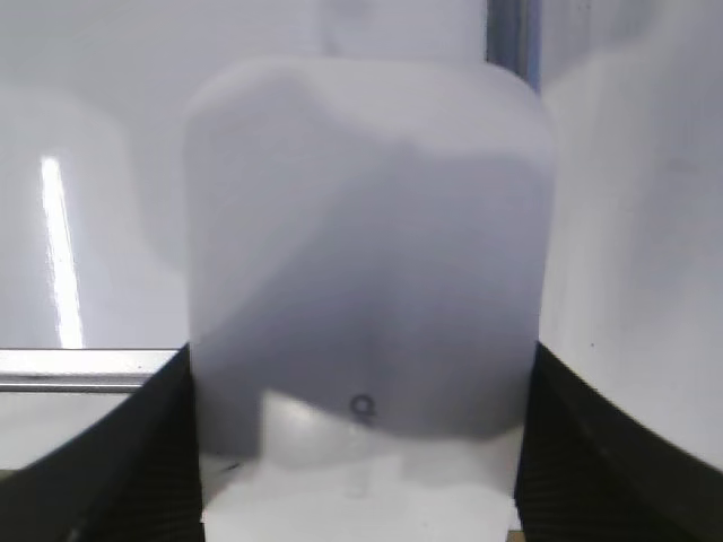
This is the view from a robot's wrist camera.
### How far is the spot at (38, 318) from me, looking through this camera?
23.4 cm or so.

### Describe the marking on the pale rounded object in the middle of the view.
It has a small dark ring-shaped mark near its lower middle.

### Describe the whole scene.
A smooth, pale object with rounded top corners and soft grey shading takes up the center, with dark shapes on both sides of its lower part. Behind it are glossy whitish surfaces, with a bright streak of reflected light and a horizontal metallic-looking strip on the left. A dark bluish vertical strip is visible at the top, right of center.

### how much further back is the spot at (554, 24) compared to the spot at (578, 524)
About 11.7 cm.

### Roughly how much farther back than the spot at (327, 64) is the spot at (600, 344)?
The spot at (600, 344) is farther by 13.2 cm.

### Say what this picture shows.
A large, pale grey-white object with rounded upper corners fills the middle of the view in front of smooth whitish surfaces, with dark parts at the lower left and right.

